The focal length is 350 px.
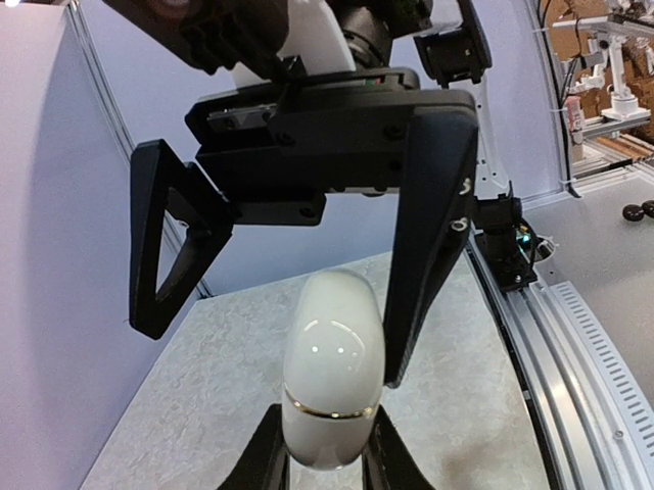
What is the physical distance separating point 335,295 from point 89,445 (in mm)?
710

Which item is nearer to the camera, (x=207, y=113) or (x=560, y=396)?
(x=207, y=113)

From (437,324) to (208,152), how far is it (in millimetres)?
468

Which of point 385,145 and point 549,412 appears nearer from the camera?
point 385,145

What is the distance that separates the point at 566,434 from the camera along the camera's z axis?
27.1 cm

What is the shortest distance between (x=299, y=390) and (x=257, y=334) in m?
0.648

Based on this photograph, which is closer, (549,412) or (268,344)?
(549,412)

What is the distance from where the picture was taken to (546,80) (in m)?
0.602

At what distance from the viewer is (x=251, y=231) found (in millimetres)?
882

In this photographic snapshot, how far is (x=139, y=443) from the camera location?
480mm

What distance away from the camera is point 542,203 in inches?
27.42

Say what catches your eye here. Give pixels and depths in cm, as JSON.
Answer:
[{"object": "case", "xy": [332, 368], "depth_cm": 6.4}]

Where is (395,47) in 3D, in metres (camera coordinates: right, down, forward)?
(0.151, -0.406, 0.647)

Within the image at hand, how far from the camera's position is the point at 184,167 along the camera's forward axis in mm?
140

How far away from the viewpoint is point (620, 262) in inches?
17.21

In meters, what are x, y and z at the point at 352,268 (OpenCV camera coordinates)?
(0.063, 0.066, 0.781)

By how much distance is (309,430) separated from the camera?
6.4cm

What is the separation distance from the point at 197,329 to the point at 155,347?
11.9 cm
